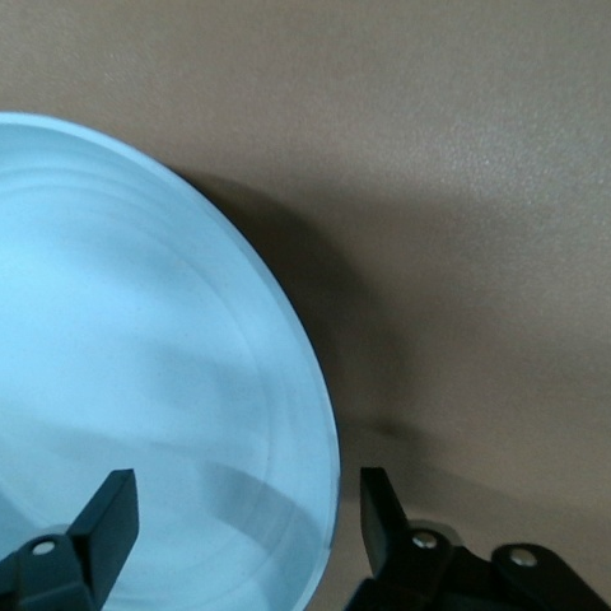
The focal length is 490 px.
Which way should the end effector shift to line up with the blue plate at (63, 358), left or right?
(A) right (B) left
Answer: (B)
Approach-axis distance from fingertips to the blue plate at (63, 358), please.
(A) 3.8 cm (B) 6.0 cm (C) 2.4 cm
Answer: (C)
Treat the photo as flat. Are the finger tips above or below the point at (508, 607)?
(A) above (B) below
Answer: (A)
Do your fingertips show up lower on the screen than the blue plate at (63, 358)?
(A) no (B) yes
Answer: (B)
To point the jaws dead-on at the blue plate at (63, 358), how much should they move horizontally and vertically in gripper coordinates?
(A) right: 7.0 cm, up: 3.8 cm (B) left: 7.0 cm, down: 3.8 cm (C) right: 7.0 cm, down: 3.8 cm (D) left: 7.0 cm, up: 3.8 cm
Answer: (D)
